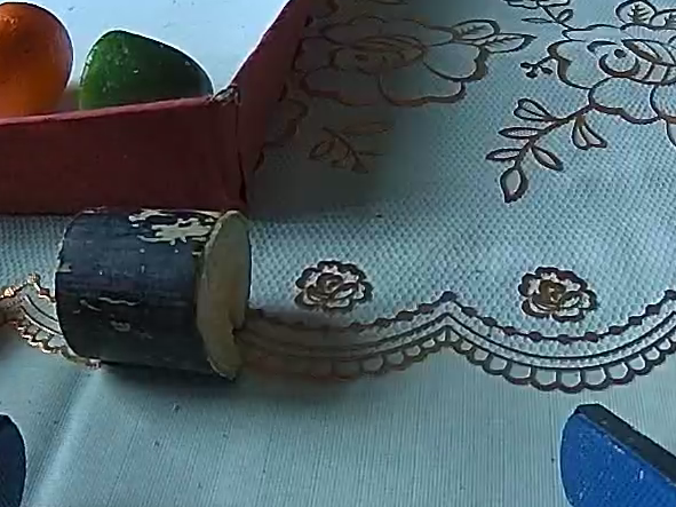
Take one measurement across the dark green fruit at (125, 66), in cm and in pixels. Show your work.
Real size ≈ 3.3 cm
Opposite edges: (82, 72), (191, 59)
Size in the image = √((191 − 82)² + (72 − 59)²) = 110 px
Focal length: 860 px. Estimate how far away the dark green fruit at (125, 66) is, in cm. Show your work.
Distance from the camera = focal length × real size / size in the image = 860 × 3.3 / 110 = 25.8 cm
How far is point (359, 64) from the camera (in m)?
0.286
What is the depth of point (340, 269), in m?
0.206
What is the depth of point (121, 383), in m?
0.184
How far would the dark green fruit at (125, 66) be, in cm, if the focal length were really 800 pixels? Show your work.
Distance from the camera = focal length × real size / size in the image = 800 × 3.3 / 110 = 24.0 cm
